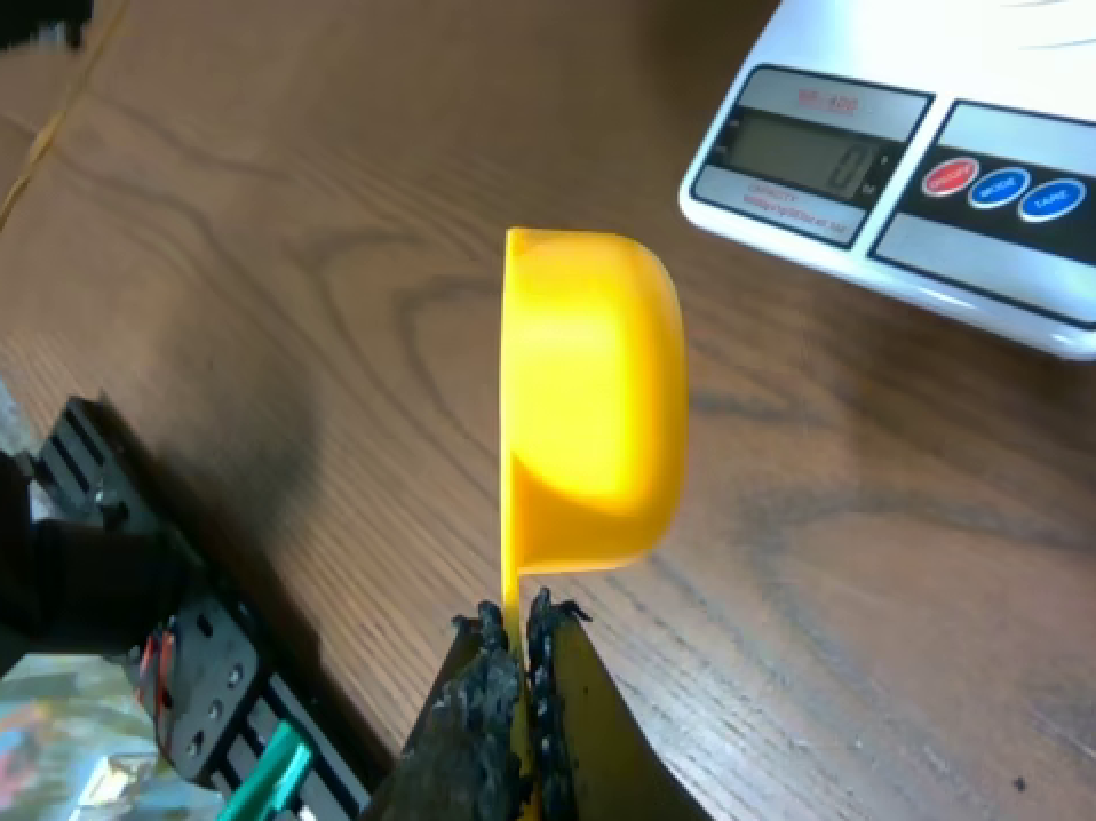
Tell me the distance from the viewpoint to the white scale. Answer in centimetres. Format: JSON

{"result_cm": 22.7}

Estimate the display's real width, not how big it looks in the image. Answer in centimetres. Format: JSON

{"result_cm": 2.2}

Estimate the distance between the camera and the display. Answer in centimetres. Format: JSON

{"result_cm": 25.8}

